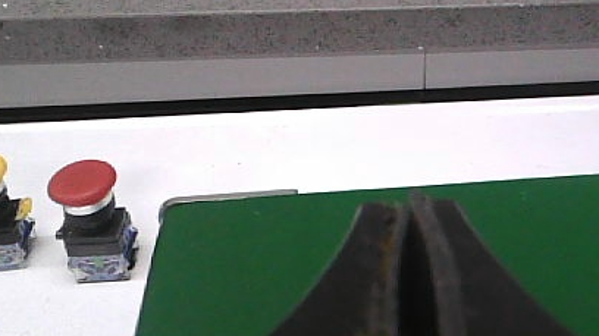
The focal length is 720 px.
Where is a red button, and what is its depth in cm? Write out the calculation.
Location: (84, 182)
Edge pixels: (49, 183), (113, 183)
Size in pixels = 113 − 49 = 64 px
Physical size ≈ 3.7 cm
Distance from the camera = focal length × physical size ÷ size in pixels = 720 × 3.7 ÷ 64 = 41.6 cm
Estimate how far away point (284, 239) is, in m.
0.401
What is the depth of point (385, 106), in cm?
62.3
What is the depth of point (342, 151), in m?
0.570
